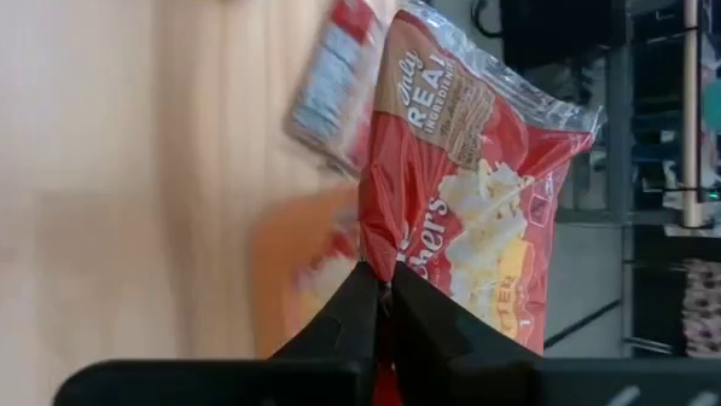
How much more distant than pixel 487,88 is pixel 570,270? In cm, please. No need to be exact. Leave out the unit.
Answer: 277
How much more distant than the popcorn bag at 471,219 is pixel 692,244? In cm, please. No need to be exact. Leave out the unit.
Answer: 308
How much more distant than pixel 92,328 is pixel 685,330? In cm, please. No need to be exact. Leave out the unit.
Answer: 304
